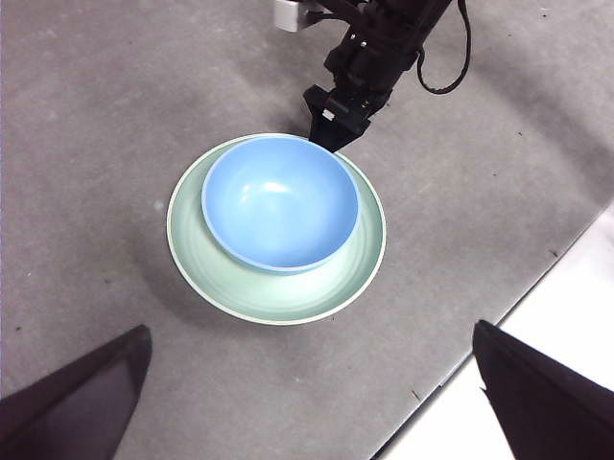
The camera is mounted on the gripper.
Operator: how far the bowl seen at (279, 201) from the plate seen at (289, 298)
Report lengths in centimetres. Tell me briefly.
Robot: approx 10.3 cm
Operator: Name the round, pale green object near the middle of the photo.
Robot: It is a plate.
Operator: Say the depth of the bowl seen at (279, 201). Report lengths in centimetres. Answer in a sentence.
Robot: It's about 42.8 cm away.
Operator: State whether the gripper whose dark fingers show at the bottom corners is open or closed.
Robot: Wide open
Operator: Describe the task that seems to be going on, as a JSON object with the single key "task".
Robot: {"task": "handling a blue bowl that sits on a pale green plate"}
